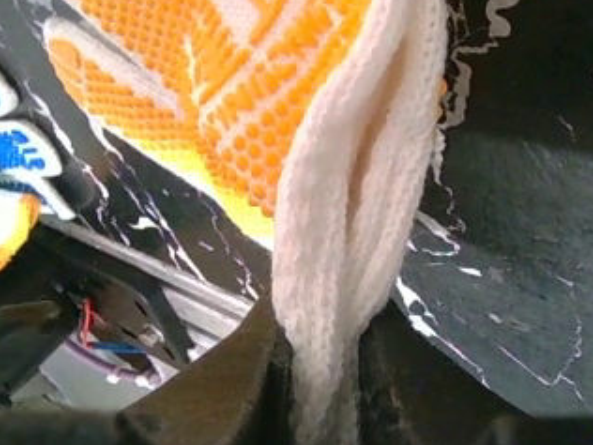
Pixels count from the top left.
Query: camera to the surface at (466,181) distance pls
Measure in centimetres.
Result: About 16.5 cm.
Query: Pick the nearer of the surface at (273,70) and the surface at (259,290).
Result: The surface at (273,70).
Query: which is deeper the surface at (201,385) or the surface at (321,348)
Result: The surface at (321,348).
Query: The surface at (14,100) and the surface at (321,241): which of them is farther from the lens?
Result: The surface at (14,100).
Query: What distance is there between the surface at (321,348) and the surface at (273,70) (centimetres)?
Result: About 6.2 cm.
